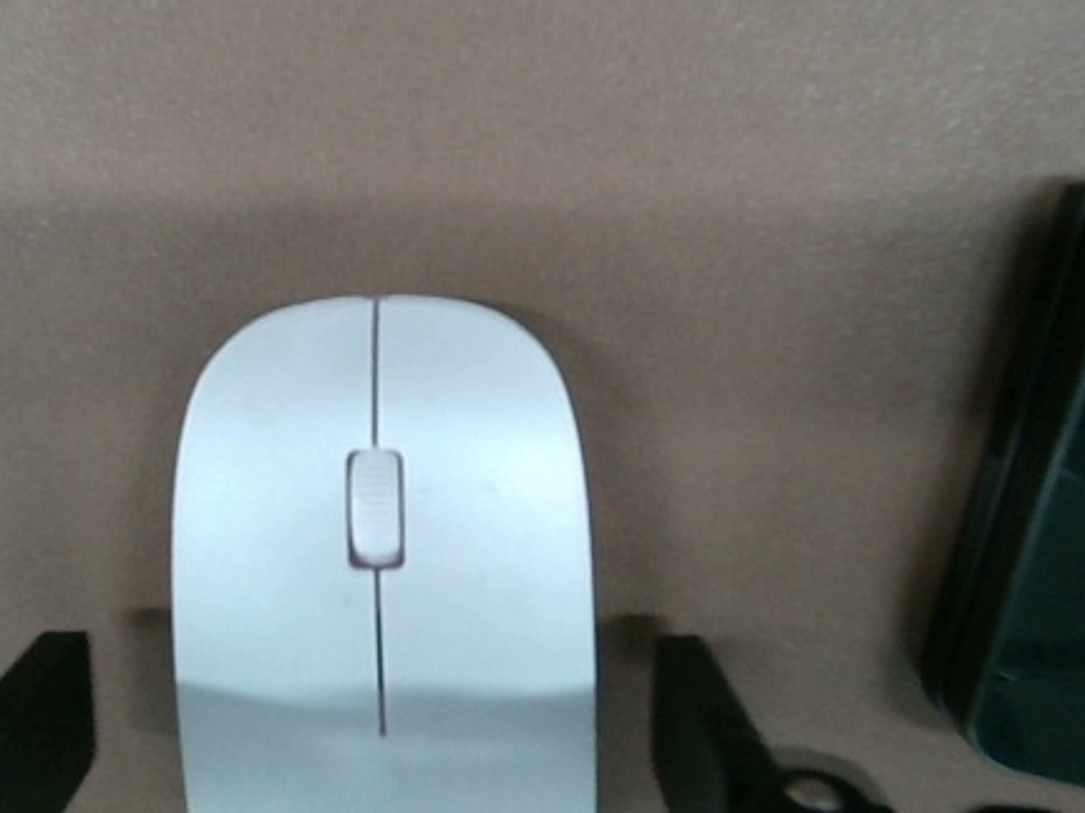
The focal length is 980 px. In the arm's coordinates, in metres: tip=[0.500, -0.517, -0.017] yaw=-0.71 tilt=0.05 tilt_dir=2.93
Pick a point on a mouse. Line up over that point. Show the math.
Mouse: at (386, 595)
Going straight down, the gripper lands at: (374, 709)
Gap right in the picture: about 0.006 m
Gap up in the picture: about 0.033 m
Picture right, in the arm's axes = (cos(yaw), sin(yaw)) = (cos(-0.71), sin(-0.71)) = (0.758, -0.652)
Picture up, in the arm's axes = (-sin(yaw), cos(yaw)) = (0.652, 0.758)
Move = gap right * picture right + gap up * picture up = 0.006 * (0.758, -0.652) + 0.033 * (0.652, 0.758) = (0.026, 0.021) m
Target = tip + move = (0.500, -0.517) + (0.026, 0.021) = (0.526, -0.496) m
Length of the move = sqrt(0.026^2 + 0.021^2) = 0.033 m
Already lined up (within 0.02 m)? 0.033 >= 0.02, so no
